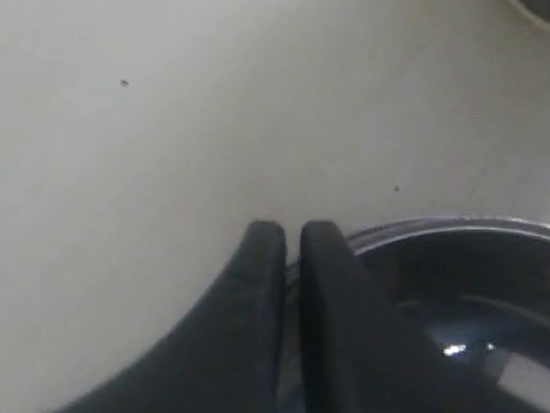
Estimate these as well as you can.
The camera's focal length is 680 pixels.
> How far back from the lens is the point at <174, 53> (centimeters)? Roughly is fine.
Around 22 cm.
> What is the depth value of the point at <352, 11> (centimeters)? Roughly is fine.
Around 23 cm.
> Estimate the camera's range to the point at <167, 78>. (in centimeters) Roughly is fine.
Around 22 cm.
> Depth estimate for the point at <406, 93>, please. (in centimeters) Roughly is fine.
Around 23 cm.
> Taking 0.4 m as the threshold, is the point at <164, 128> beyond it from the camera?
No.
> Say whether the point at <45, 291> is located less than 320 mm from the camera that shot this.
Yes.
